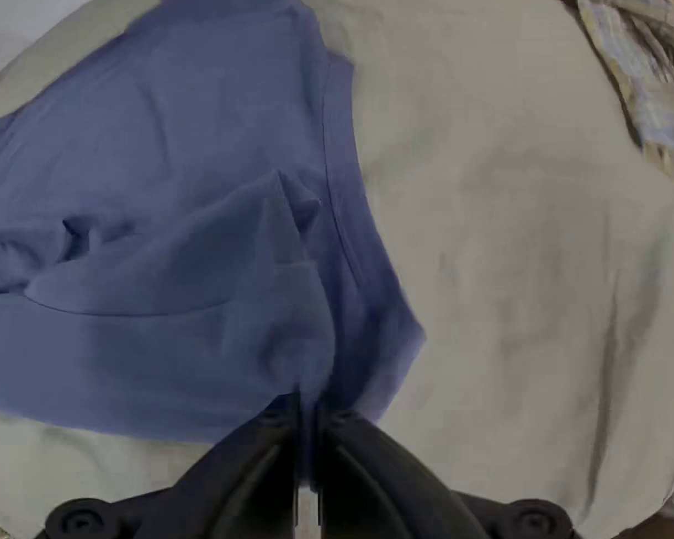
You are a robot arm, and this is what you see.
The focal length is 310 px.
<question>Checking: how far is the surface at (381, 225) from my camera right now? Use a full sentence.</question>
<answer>Along the camera's viewing axis, the surface at (381, 225) is 0.16 metres out.</answer>
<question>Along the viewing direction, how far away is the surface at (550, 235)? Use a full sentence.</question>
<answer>In camera coordinates, the surface at (550, 235) has a depth of 0.15 metres.</answer>
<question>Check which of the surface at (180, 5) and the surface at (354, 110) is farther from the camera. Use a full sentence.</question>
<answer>Measured from the camera, the farther of the surface at (180, 5) and the surface at (354, 110) is the surface at (180, 5).</answer>
